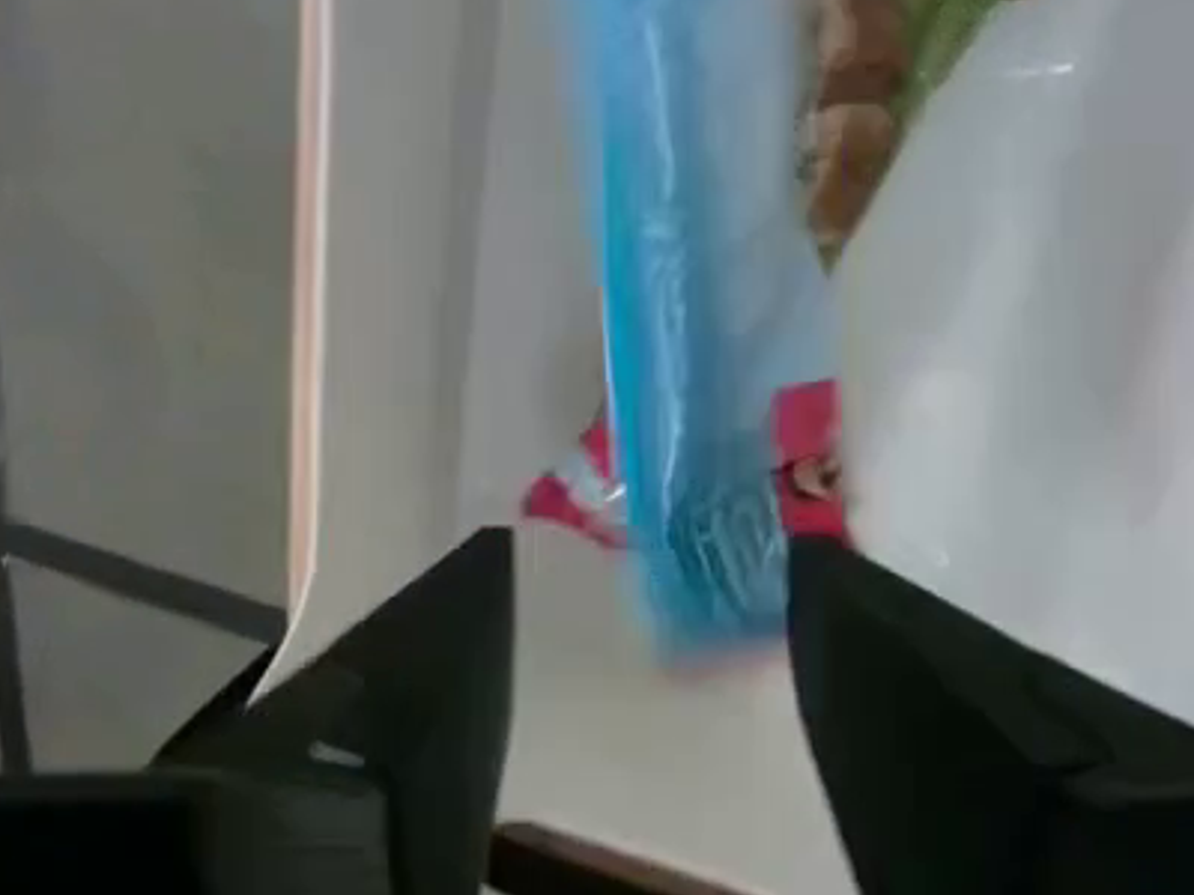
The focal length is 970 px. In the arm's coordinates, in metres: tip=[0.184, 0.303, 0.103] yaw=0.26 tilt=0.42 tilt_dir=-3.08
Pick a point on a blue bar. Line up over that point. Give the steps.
Blue bar: pixel (670, 305)
Going straight down, the gripper lands at: (738, 465)
Offset right in the picture ≈ -0.010 m
Offset up in the picture ≈ 0.024 m
Picture right, in the arm's axes = (cos(yaw), sin(yaw)) = (cos(0.26), sin(0.26)) = (0.966, 0.257)
Picture up, in the arm's axes = (-sin(yaw), cos(yaw)) = (-0.257, 0.966)
Move = offset right · picture right + offset up · picture up = -0.010 · (0.966, 0.257) + 0.024 · (-0.257, 0.966) = (-0.016, 0.021) m
Target = tip + move = (0.184, 0.303) + (-0.016, 0.021) = (0.168, 0.324) m
Length of the move = √((-0.016)² + 0.021²) = 0.026 m
Lined up to begin with (within 0.02 m)? 0.026 ≥ 0.02, so no
